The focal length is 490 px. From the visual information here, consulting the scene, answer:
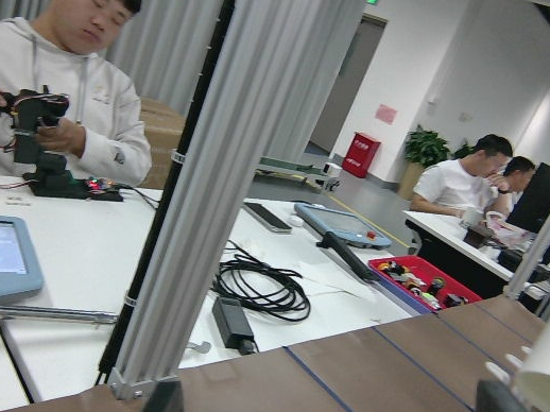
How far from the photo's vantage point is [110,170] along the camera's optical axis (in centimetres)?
135.9

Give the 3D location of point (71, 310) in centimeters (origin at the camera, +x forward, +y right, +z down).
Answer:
(69.6, -28.3, 14.6)

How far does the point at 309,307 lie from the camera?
103.6 centimetres

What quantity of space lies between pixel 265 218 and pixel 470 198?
1.797 metres

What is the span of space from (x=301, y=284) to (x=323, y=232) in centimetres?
35.5

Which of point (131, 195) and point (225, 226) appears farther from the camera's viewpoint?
point (131, 195)

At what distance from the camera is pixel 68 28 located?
131.8cm

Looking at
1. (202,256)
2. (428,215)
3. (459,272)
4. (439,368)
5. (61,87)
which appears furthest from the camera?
(428,215)

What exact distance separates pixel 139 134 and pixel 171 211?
1.066 meters

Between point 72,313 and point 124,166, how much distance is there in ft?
2.492

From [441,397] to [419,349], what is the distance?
0.128 metres

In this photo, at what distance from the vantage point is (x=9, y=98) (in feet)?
3.486

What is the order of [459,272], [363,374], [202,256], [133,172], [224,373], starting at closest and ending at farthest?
1. [202,256]
2. [224,373]
3. [363,374]
4. [133,172]
5. [459,272]

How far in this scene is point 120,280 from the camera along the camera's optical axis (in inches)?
34.02

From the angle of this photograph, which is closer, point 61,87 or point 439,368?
point 439,368

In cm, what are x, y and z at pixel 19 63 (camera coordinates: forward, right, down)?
(128.1, -64.6, -36.2)

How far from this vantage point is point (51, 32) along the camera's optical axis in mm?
1342

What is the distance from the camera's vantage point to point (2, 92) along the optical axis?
1.068 metres

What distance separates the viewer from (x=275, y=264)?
116.7cm

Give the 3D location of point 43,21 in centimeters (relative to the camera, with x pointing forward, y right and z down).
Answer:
(134.4, -61.6, -49.0)

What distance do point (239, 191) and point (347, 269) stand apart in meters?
0.905

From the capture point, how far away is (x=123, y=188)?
123.5 centimetres

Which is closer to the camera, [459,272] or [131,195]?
[131,195]
